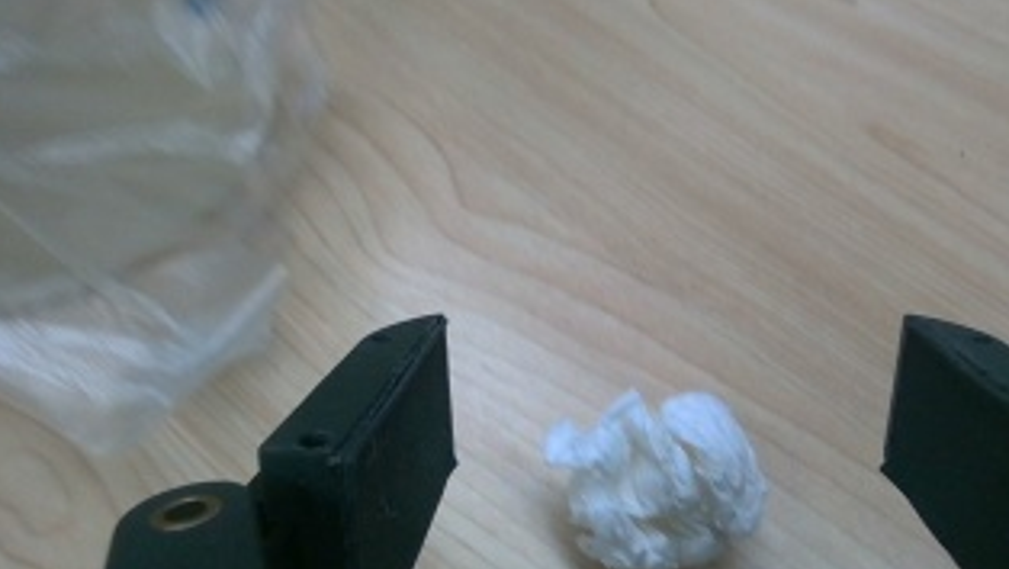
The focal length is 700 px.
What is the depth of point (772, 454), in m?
0.168
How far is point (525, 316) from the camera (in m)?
0.185
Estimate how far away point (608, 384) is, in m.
0.176
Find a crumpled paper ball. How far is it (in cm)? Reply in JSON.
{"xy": [660, 480], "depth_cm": 13.6}
